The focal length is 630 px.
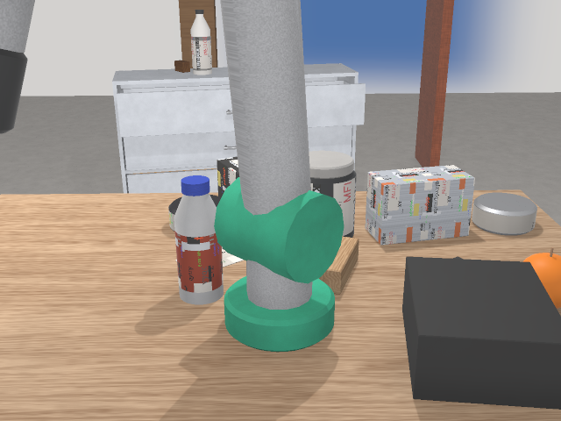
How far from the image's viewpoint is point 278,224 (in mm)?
564

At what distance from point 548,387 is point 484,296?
0.094m

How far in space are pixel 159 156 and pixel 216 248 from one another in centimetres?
162.7

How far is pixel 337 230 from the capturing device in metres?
0.612

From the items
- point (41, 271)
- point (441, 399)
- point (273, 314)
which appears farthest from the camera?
point (41, 271)

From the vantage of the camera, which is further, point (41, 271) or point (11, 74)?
point (41, 271)

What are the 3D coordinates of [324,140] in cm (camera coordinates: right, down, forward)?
(16.5, -25.9, 234.6)

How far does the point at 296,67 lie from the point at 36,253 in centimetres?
47.1

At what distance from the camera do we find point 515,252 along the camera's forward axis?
2.675 feet

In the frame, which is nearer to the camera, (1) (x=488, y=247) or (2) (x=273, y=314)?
(2) (x=273, y=314)

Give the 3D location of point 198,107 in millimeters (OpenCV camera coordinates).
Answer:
(-270, -339, 2078)

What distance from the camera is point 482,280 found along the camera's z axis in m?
0.607

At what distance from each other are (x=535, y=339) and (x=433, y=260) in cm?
15.6

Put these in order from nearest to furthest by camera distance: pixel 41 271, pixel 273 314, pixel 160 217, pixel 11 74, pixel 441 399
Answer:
1. pixel 11 74
2. pixel 441 399
3. pixel 273 314
4. pixel 41 271
5. pixel 160 217

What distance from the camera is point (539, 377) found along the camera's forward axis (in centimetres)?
51.9

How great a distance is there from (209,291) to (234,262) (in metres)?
0.102

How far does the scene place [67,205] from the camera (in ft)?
3.216

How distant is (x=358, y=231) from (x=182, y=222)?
0.305 m

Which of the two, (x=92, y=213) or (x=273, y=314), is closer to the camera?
(x=273, y=314)

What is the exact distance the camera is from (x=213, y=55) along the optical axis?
270.2 centimetres

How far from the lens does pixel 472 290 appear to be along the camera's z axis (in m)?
0.587

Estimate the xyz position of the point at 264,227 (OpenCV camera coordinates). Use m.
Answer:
(-0.015, 0.016, 0.573)

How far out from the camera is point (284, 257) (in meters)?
0.561
